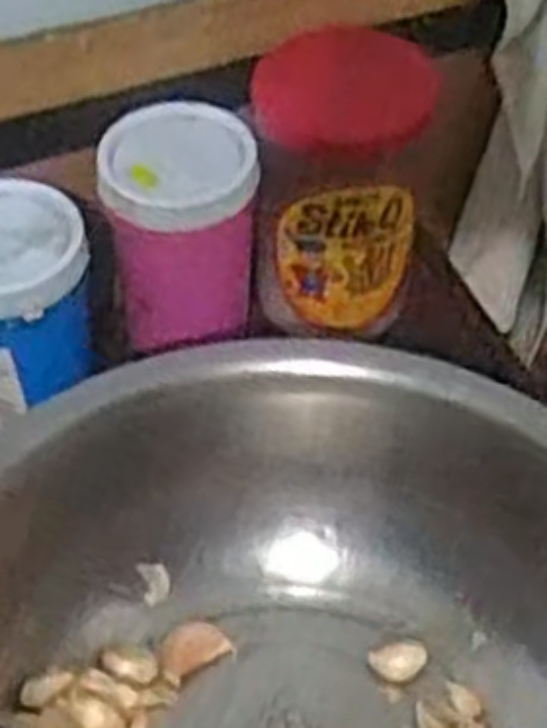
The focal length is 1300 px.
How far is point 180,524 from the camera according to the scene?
2.248 feet

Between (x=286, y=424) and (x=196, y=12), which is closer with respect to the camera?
(x=286, y=424)

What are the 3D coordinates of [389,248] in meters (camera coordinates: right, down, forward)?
(0.068, -0.066, 0.790)

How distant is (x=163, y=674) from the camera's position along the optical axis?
671 mm

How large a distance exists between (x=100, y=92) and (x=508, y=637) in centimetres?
37.7

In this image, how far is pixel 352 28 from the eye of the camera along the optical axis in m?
0.772

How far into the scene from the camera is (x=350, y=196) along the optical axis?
745mm

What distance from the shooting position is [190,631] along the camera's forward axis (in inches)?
26.89

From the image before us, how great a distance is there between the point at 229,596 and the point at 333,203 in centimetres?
22.6

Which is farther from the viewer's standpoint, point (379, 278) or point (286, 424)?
point (379, 278)

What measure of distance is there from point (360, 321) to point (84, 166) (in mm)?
194

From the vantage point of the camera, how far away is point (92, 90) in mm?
757

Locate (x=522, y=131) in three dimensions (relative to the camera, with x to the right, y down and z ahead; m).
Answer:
(0.160, -0.148, 0.887)

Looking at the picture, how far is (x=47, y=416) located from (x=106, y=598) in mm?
112

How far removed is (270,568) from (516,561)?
12.9 cm

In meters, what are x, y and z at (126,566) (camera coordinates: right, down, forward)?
(-0.079, 0.109, 0.690)

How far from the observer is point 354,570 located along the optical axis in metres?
0.695

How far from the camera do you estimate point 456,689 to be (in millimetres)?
669

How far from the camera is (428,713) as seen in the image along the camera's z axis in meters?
0.655

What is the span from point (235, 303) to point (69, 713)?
28.7 centimetres
